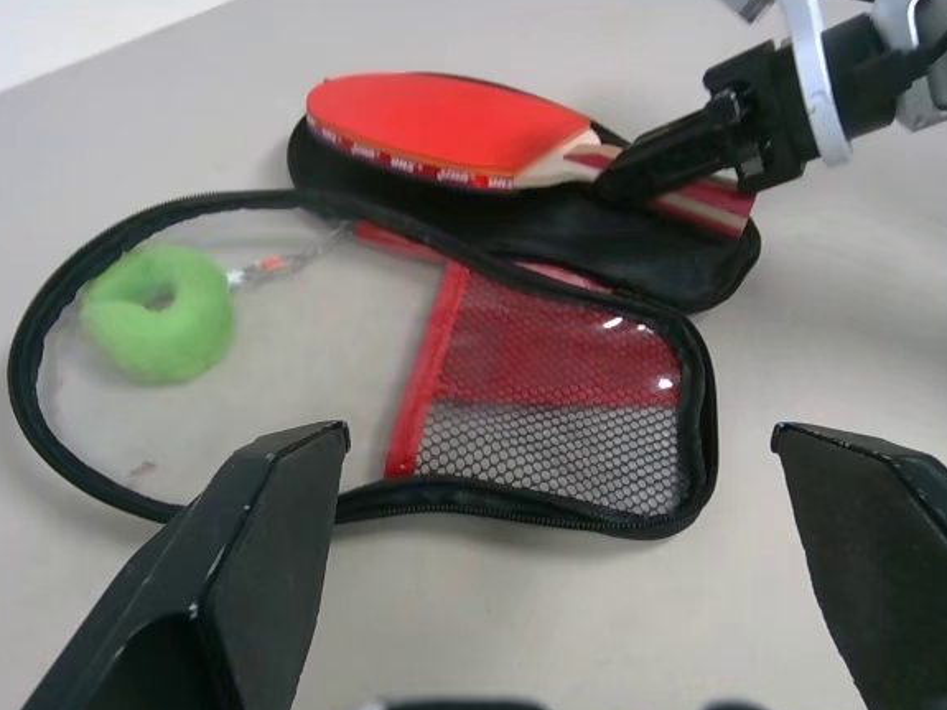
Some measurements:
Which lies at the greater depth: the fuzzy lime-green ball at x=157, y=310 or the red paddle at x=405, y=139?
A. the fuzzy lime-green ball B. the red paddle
B
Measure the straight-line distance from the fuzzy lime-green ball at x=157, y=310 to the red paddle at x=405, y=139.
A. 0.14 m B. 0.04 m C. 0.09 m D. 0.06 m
A
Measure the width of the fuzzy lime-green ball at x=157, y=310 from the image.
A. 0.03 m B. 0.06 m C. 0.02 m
B
